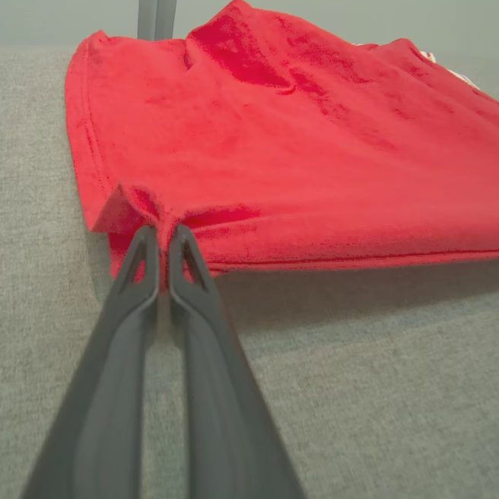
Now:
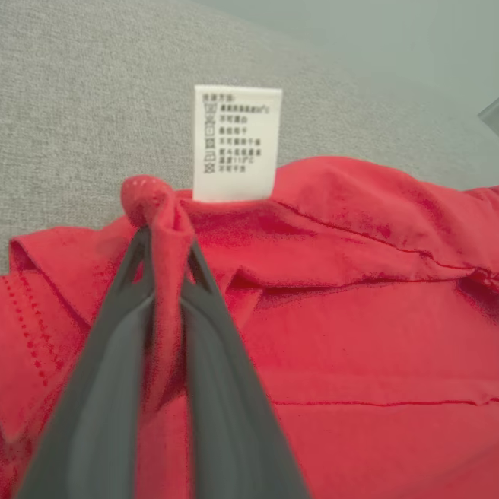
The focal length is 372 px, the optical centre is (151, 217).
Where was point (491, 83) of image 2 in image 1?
out of view
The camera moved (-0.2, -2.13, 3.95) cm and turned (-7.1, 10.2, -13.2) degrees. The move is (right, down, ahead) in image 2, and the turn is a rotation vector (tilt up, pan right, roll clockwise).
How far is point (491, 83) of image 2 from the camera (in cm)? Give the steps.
Same point in image 1: out of view, so can't triangulate
Estimated depth ≈ 81.0 cm
